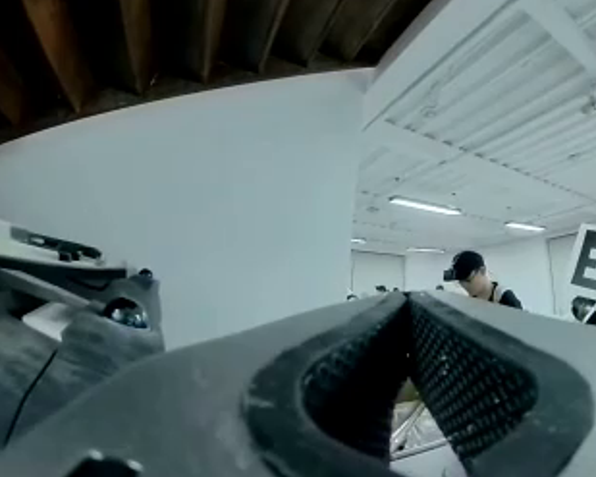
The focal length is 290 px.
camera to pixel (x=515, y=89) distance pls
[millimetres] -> 1608 mm
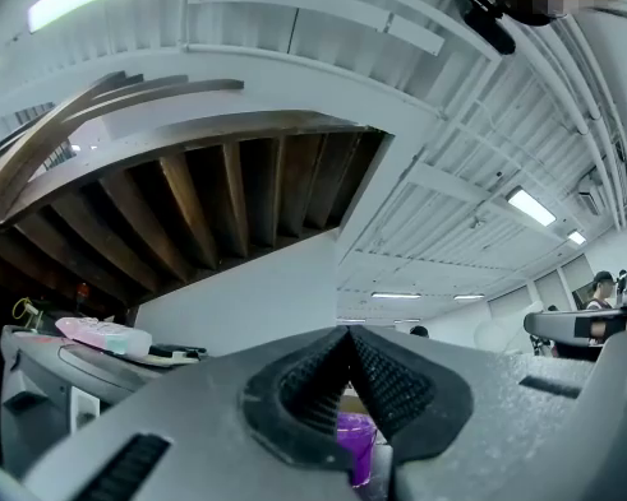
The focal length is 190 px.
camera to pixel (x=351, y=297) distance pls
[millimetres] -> 4955 mm
